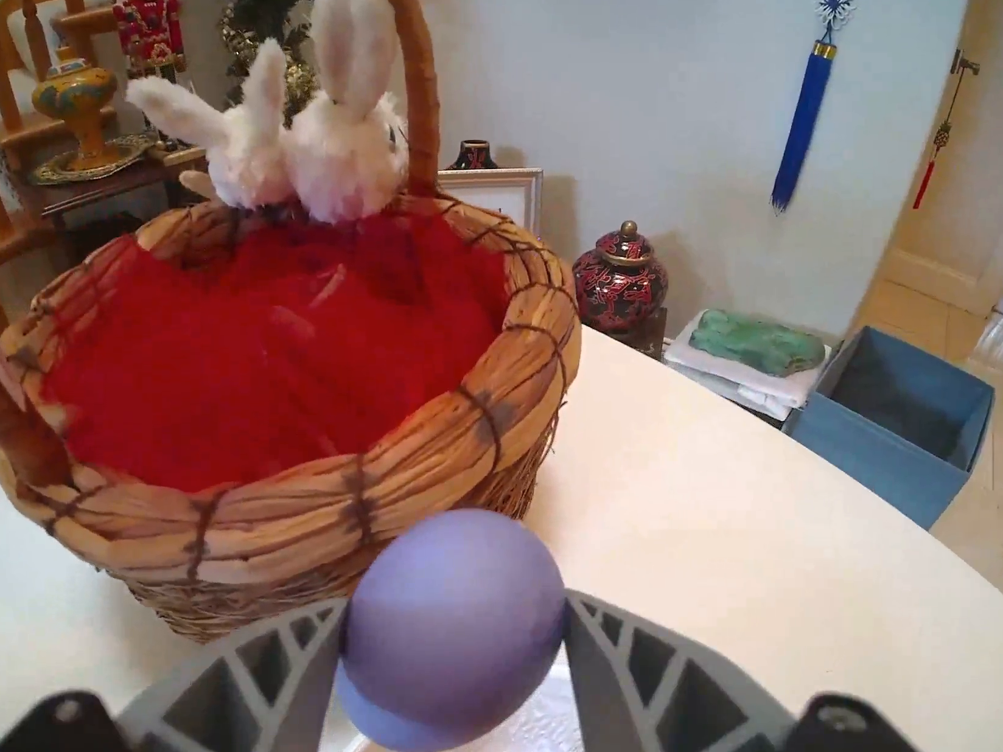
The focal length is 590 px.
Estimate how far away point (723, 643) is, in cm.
24.8
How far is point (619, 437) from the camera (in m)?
0.346
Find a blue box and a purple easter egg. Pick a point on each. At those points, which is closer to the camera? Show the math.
Blue box: pixel (899, 453), depth: about 101.4 cm
Purple easter egg: pixel (455, 612), depth: about 10.4 cm
Comparison: 10.4 < 101.4
Closer: purple easter egg
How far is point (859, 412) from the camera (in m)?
1.376
